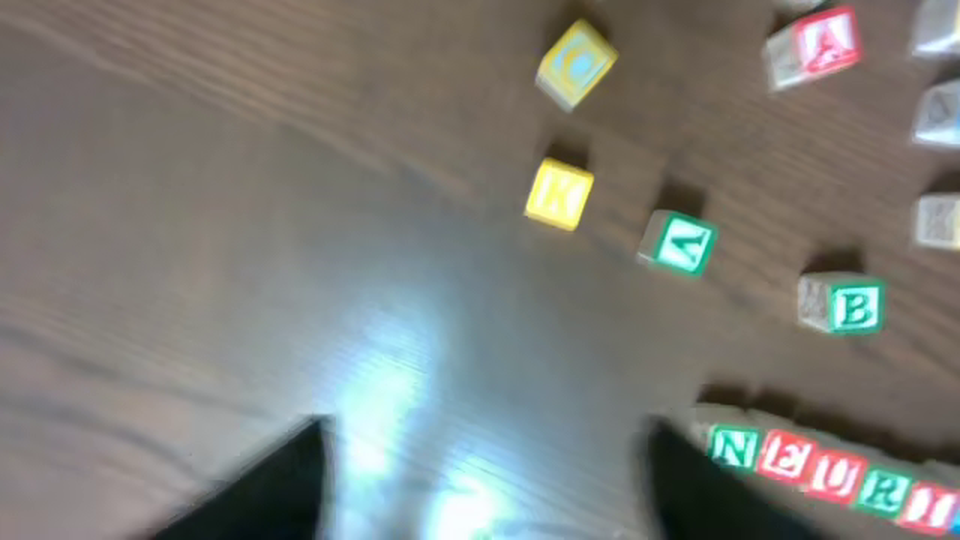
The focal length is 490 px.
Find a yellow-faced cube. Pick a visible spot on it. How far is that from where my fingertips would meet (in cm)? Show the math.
Where the fingertips would meet: at (478, 443), depth ~ 9.5 cm
Yellow-faced cube: at (581, 57), depth ~ 26.0 cm
Ahead = object depth - fingertip depth = 26.0 - 9.5 = 16.5 cm
Right of the fingertips ~ 5.3 cm
Down from the fingertips ~ -14.8 cm
Straight-line distance = sqrt(ahead**2 + right**2 + down**2) = sqrt(16.5**2 + 5.3**2 + (-14.8)**2) = 22.8 cm
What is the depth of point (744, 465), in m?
0.29
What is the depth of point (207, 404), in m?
0.33
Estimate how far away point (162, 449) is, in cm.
33.5
